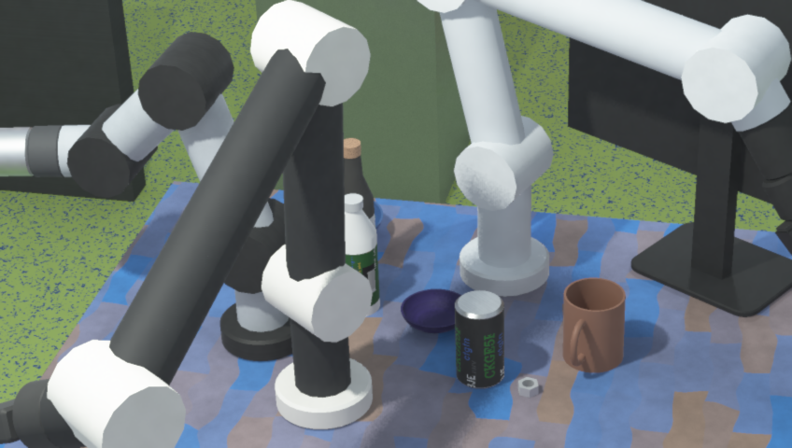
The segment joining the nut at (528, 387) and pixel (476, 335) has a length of 0.3 feet.
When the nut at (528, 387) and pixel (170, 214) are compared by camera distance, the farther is pixel (170, 214).
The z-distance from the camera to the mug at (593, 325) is 7.6 feet.
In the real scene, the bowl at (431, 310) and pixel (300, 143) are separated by 1.6 feet, point to point.
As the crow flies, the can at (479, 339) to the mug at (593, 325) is 0.5 feet.
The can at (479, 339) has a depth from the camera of 7.5 feet.
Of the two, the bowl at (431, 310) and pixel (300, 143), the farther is the bowl at (431, 310).
